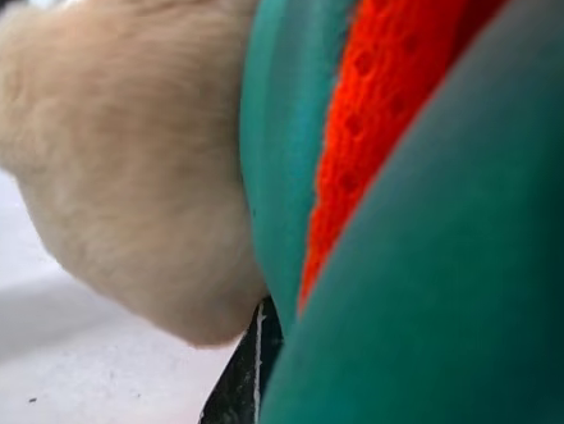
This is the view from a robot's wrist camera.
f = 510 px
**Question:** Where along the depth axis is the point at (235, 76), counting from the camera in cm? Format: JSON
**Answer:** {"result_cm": 7.4}

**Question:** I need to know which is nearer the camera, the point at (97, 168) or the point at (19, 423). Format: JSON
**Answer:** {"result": "point at (97, 168)"}

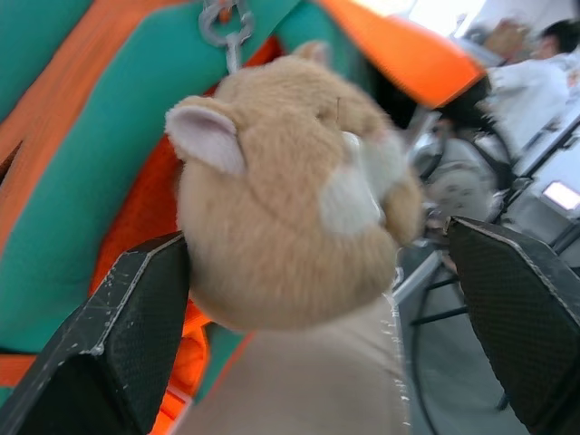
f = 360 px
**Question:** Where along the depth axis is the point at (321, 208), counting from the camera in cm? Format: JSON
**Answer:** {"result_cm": 8.2}

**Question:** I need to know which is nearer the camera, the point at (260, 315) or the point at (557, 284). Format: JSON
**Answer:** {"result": "point at (557, 284)"}

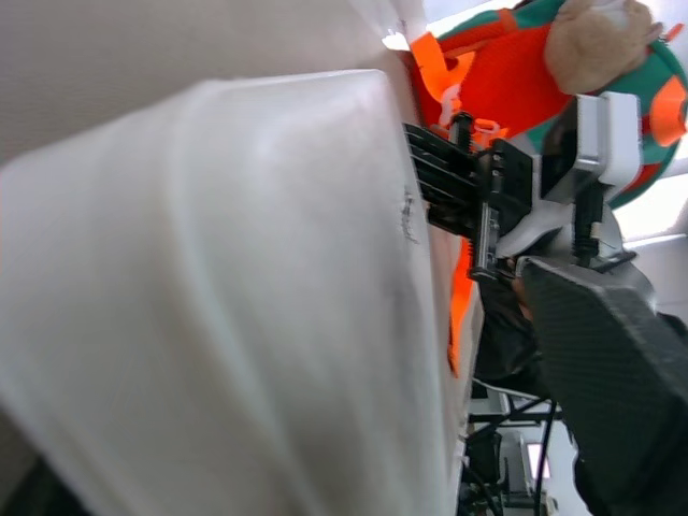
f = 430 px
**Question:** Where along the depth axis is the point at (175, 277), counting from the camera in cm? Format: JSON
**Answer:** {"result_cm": 8.4}

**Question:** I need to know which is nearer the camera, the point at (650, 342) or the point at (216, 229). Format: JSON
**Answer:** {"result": "point at (650, 342)"}

